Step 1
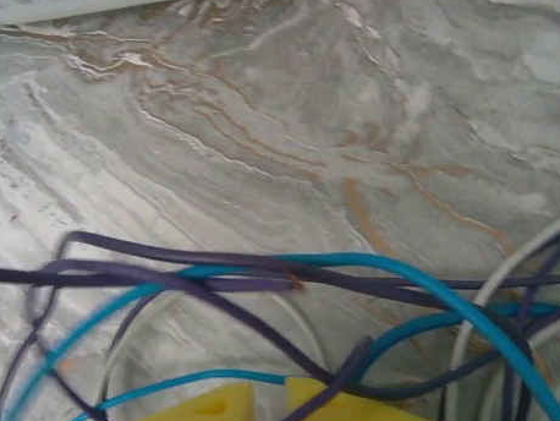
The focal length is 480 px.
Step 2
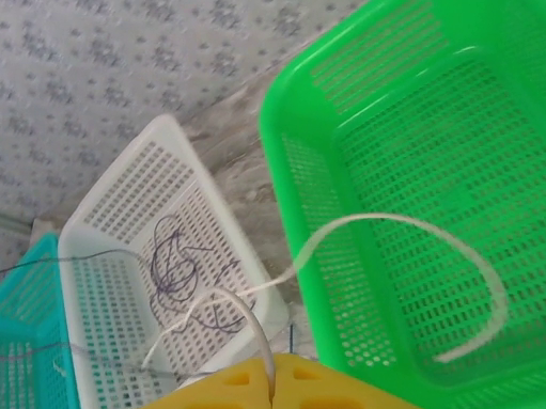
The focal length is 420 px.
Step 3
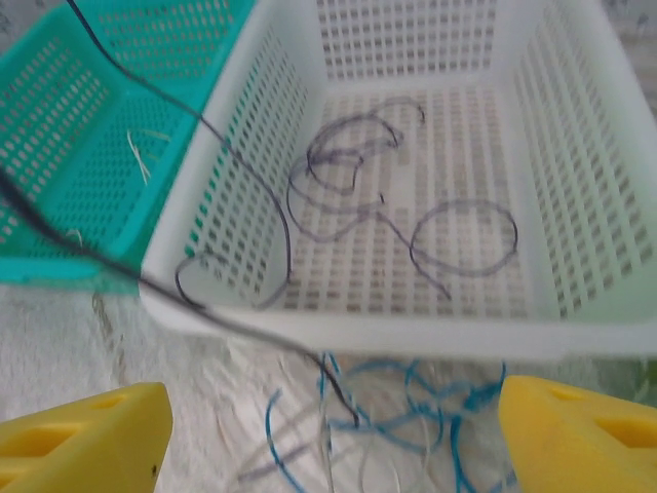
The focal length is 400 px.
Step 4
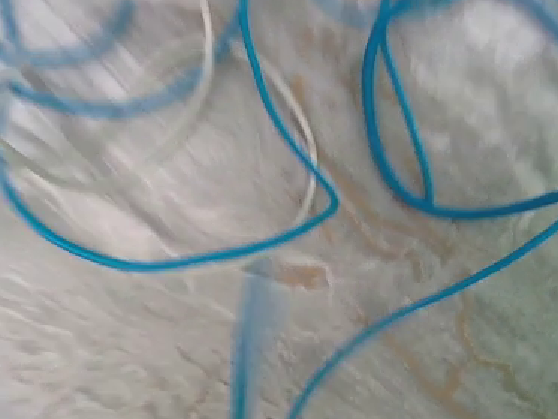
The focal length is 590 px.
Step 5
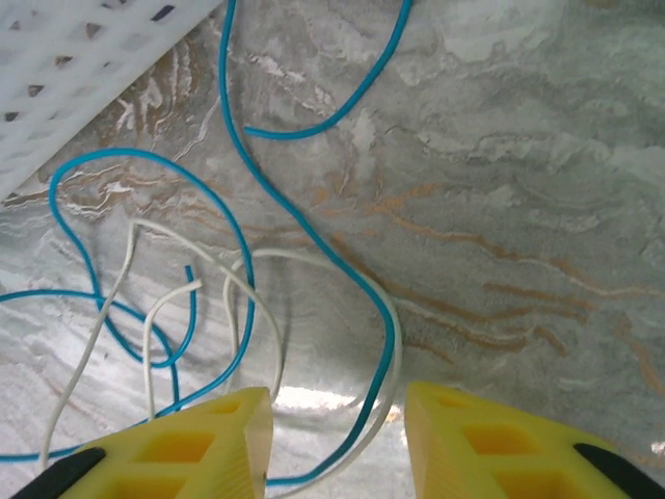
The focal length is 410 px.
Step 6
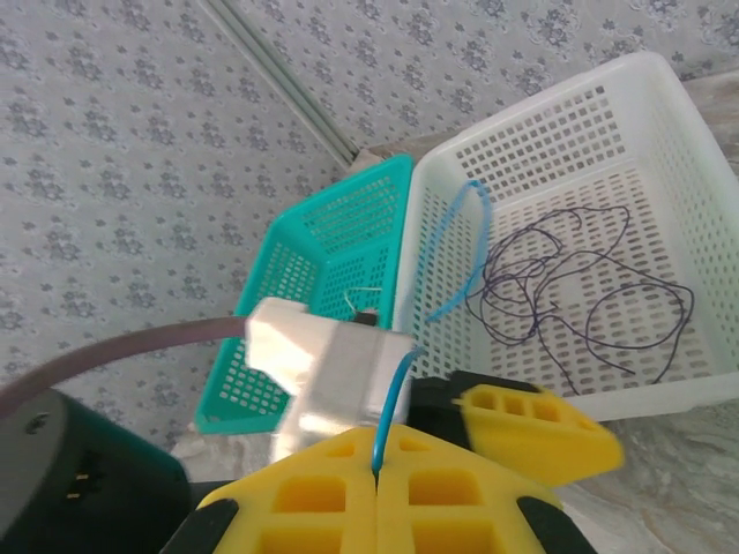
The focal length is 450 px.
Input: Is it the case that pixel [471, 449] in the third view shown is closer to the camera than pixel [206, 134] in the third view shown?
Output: yes
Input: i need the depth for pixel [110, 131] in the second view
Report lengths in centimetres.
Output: 73.9 cm
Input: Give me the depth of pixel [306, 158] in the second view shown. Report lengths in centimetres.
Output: 44.5 cm
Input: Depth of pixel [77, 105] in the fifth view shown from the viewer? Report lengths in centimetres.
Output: 10.7 cm
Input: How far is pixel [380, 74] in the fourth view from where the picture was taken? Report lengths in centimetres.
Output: 16.0 cm
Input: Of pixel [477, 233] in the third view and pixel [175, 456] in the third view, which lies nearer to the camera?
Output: pixel [175, 456] in the third view
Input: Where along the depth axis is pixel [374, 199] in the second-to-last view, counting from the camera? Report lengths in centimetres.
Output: 10.1 cm
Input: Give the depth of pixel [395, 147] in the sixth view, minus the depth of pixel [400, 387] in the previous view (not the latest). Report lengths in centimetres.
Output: 72.2 cm
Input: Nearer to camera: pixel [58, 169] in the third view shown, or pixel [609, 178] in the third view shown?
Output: pixel [609, 178] in the third view shown
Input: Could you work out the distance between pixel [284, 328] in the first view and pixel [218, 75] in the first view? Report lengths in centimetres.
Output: 7.3 cm
